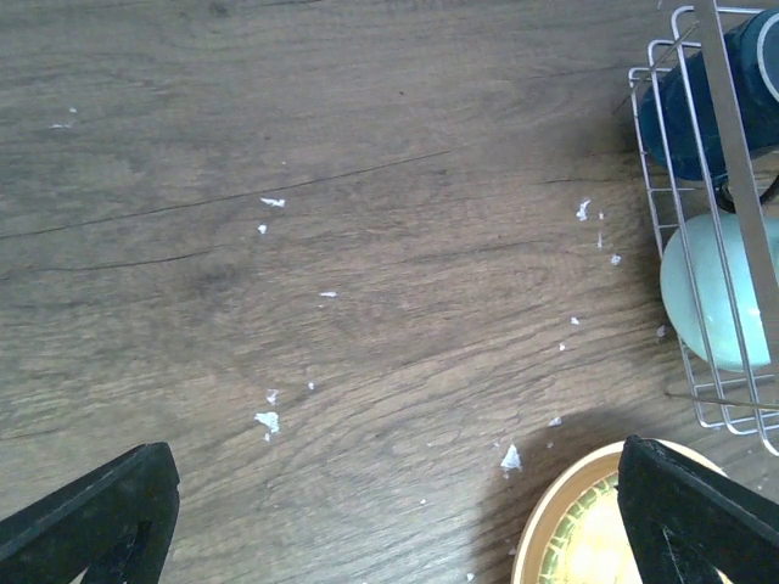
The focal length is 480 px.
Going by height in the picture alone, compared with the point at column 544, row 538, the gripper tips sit higher.
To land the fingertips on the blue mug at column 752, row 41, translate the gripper 22 centimeters to the right, 9 centimeters up and 25 centimeters forward.
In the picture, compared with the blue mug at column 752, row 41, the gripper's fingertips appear lower.
